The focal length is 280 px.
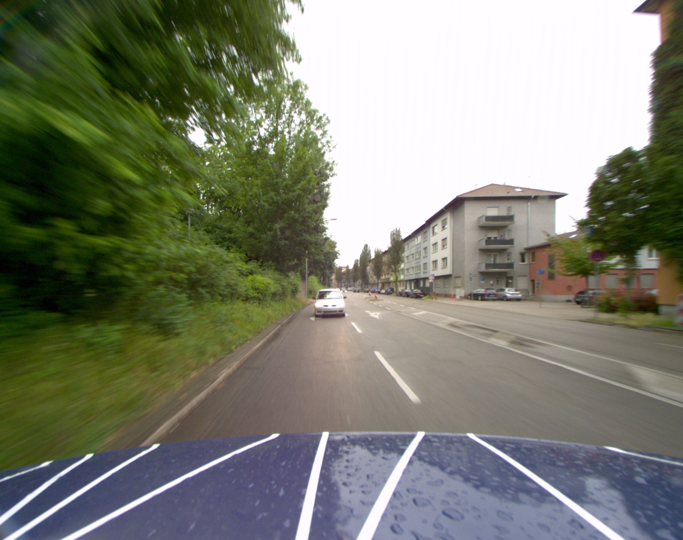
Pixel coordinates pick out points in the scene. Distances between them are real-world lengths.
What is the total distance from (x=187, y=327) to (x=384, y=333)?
6.95 meters

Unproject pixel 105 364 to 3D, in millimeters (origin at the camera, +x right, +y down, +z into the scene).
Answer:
(-3393, 1354, 3770)

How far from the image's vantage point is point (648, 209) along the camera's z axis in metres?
11.7

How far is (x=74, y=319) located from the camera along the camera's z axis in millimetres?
4684

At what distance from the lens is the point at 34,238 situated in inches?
148

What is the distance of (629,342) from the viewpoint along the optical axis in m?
8.91

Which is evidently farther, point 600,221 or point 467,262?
point 467,262

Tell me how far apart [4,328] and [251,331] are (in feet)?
18.1

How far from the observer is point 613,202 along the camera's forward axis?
12972mm

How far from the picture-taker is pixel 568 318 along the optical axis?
653 inches

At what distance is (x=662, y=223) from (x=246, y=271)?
20425 mm

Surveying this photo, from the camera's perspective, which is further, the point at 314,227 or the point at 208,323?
the point at 314,227

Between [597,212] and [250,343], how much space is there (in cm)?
1515

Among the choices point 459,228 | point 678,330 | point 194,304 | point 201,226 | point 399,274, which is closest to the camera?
point 194,304

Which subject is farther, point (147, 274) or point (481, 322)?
point (481, 322)

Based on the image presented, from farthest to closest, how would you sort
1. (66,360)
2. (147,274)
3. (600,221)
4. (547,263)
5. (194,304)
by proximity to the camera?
(547,263) → (600,221) → (194,304) → (147,274) → (66,360)

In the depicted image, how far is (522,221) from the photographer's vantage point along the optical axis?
3792 cm

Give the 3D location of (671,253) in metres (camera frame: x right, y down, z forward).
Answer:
(15.03, -0.68, 13.91)

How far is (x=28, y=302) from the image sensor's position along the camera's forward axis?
358 centimetres

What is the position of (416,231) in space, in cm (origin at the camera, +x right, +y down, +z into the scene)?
(1486, -743, 5861)

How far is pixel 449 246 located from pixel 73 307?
43.1 metres

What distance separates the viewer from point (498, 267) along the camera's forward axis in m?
36.0

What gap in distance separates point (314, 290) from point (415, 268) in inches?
1133
